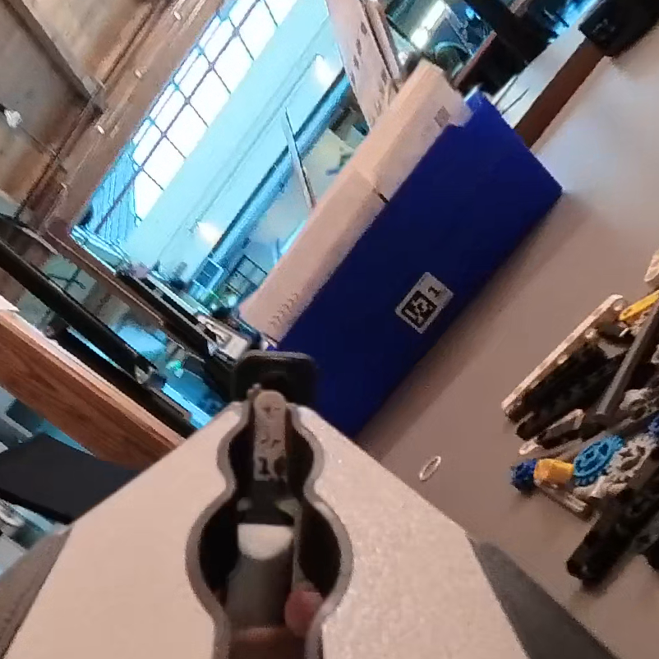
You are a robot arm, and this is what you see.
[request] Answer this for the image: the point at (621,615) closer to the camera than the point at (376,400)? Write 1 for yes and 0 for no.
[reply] 1
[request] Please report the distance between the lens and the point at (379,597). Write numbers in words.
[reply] eighty millimetres
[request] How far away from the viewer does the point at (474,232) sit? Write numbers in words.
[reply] five hundred fifty-nine millimetres
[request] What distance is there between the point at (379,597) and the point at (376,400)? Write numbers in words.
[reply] four hundred ninety millimetres
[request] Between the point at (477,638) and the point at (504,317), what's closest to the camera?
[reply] the point at (477,638)
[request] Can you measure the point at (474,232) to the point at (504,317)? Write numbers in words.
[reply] one hundred fifteen millimetres
